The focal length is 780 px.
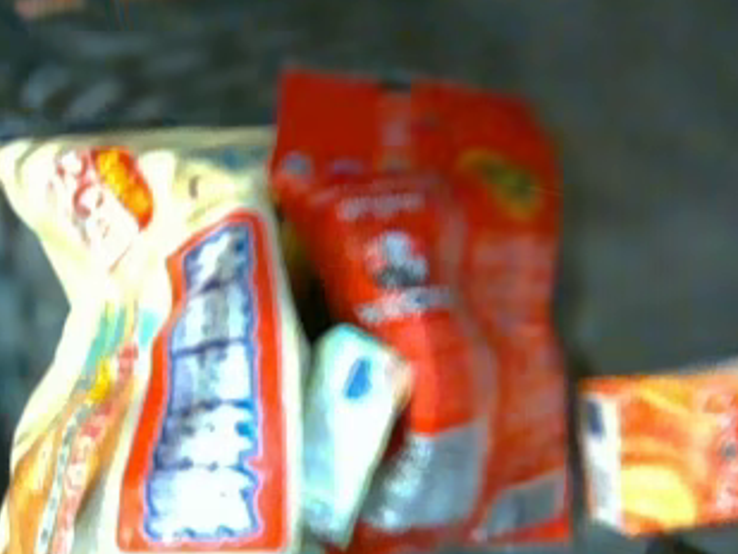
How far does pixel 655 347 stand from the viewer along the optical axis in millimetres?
294

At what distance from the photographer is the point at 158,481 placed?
0.584 feet

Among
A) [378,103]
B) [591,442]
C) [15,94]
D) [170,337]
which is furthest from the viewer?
[591,442]

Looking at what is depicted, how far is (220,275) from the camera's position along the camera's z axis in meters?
0.196

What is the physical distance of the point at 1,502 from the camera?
0.806 ft

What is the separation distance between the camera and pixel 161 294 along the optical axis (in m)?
0.210

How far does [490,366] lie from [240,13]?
145 millimetres

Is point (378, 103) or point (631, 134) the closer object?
point (378, 103)

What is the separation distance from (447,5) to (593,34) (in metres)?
0.053

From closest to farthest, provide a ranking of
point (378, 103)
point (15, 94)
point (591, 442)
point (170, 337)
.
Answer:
1. point (170, 337)
2. point (378, 103)
3. point (15, 94)
4. point (591, 442)

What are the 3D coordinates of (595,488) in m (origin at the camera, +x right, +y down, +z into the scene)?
(0.078, 0.074, 0.278)

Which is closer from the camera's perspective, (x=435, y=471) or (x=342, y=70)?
(x=435, y=471)

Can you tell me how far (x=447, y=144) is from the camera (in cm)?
23.5

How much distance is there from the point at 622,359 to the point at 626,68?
0.103 m

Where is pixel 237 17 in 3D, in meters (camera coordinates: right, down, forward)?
(-0.045, -0.088, 0.265)

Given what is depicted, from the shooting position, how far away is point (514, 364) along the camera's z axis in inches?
9.00

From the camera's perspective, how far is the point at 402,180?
0.219 metres

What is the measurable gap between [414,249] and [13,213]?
14.2 cm

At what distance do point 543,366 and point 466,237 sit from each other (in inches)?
2.02

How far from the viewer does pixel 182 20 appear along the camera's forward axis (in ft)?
0.854

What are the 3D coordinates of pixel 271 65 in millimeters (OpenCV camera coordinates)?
(-35, -73, 270)

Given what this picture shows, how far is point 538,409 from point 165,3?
0.576 feet

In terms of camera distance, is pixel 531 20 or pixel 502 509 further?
pixel 531 20
